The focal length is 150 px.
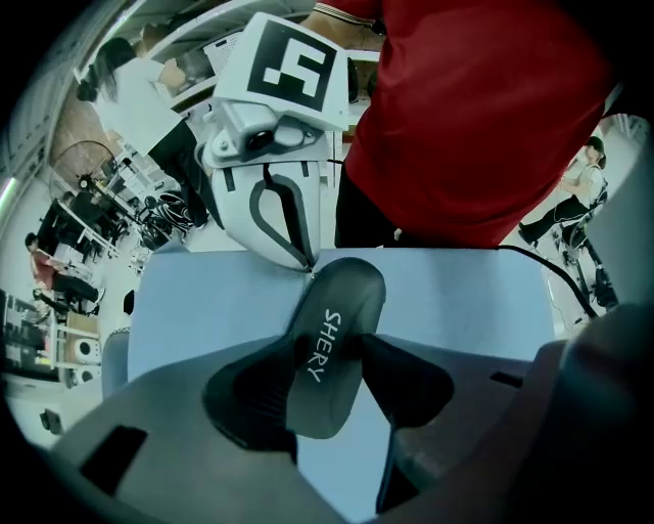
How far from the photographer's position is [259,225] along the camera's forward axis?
4.38 inches

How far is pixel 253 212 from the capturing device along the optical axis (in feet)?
0.351

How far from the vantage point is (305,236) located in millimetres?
149

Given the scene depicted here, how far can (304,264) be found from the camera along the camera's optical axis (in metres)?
0.150

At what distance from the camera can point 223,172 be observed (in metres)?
0.085

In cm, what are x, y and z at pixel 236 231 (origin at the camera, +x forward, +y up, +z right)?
(10.4, 2.1, -6.9)

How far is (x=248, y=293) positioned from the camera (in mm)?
200

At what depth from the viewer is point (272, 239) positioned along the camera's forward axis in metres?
0.121

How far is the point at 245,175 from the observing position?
0.093 meters

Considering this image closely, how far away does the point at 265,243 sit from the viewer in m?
0.119
